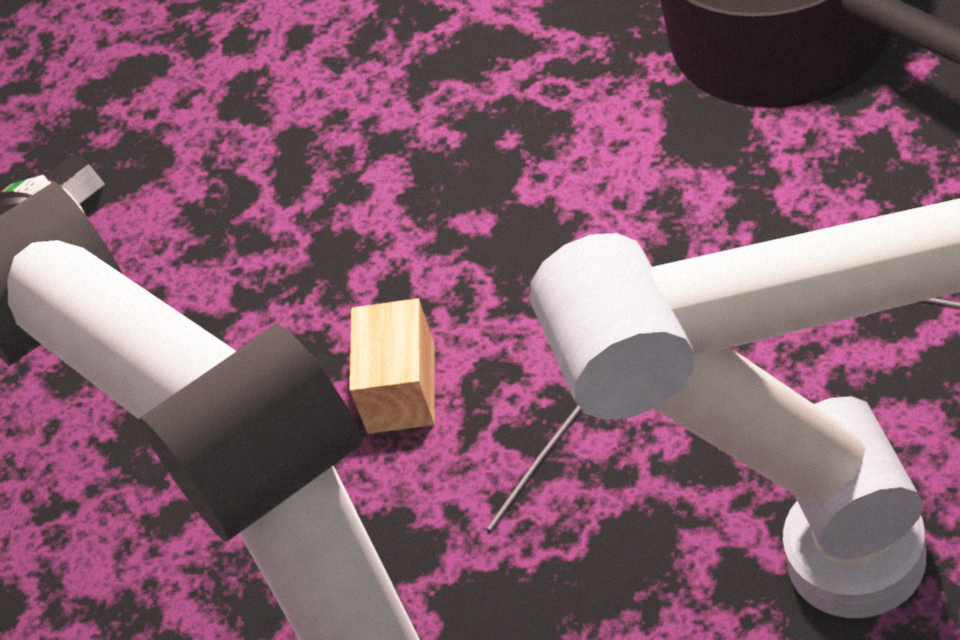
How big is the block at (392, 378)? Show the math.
Actual size ≈ 8.4 cm
Edge pixels: (389, 303), (394, 429)
Apparent size = sqrt((394 - 389)^2 + (429 - 303)^2) = 126 px
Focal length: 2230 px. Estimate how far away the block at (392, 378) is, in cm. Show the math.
Distance from the camera = focal length * actual size / apparent size = 2230 * 8.4 / 126 = 148.7 cm
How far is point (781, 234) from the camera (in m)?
1.527
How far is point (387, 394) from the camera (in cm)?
145.7
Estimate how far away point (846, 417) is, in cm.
127.7
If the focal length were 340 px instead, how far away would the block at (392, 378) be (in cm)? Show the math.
Distance from the camera = focal length * actual size / apparent size = 340 * 8.4 / 126 = 22.7 cm
